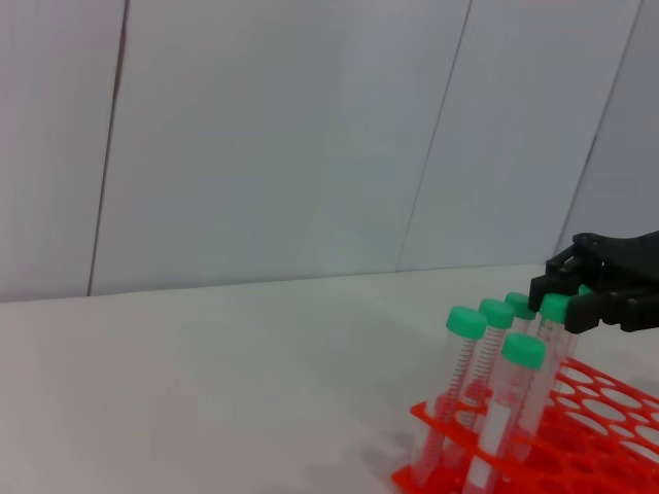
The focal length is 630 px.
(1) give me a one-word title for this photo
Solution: tubes
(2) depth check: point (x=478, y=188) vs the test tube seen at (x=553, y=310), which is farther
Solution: Point (x=478, y=188).
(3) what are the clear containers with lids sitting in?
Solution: a rack with round holes
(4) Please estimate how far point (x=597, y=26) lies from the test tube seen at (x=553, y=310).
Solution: Around 0.63 m.
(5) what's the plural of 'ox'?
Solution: oxen
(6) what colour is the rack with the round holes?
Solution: bright red
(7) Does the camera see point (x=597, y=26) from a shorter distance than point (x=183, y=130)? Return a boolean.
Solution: False
